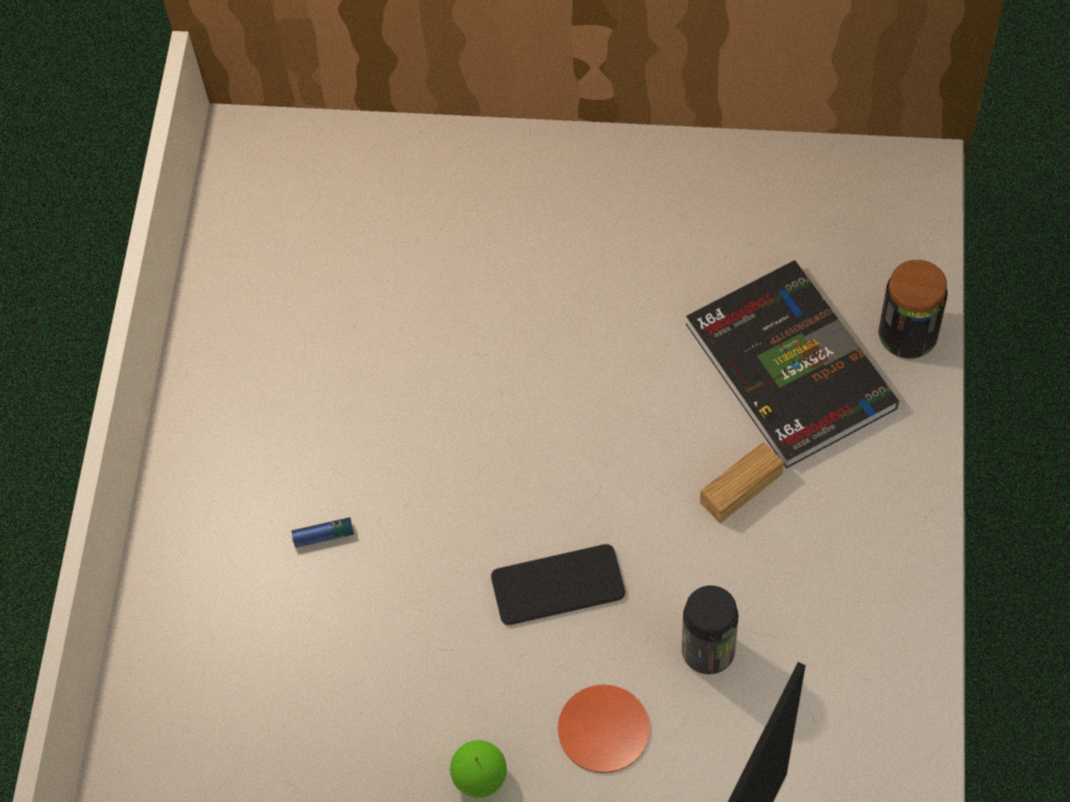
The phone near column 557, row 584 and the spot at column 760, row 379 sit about 0.4 m from each other.
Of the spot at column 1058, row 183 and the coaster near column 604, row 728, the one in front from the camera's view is the coaster near column 604, row 728.
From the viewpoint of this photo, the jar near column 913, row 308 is 2.6 m away.
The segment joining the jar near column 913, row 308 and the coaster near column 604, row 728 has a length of 0.6 m.
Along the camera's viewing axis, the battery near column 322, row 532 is 2.6 m out.
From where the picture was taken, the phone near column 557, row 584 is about 2.5 m away.
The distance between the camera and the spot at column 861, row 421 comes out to 2.6 m.
